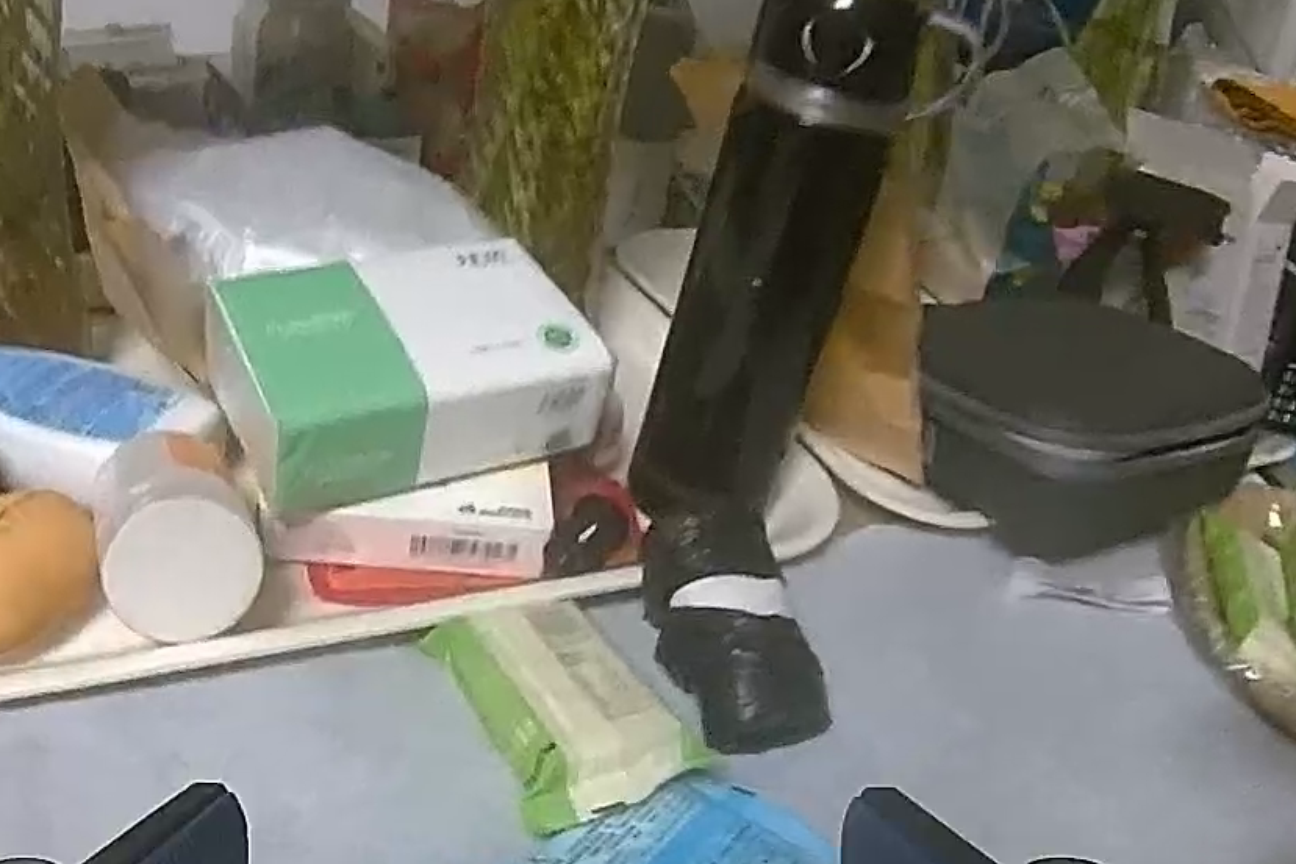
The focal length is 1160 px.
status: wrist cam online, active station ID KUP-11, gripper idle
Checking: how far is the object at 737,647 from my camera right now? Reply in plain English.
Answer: Roughly 40.3 cm from the viewpoint.
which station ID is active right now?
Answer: The active station ID is KUP-11.
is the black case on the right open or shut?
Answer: shut
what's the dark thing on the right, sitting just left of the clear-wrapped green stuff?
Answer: a black zip-up case
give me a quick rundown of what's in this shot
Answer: A cluttered grey surface with a tray of boxes and bottles on the left, a long black cylindrical object in the middle, a soft packet in front of it and a dark case on the right.
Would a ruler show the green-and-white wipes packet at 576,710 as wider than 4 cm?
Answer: yes
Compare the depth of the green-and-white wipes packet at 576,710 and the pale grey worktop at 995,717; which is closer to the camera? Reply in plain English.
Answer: The green-and-white wipes packet is nearer.
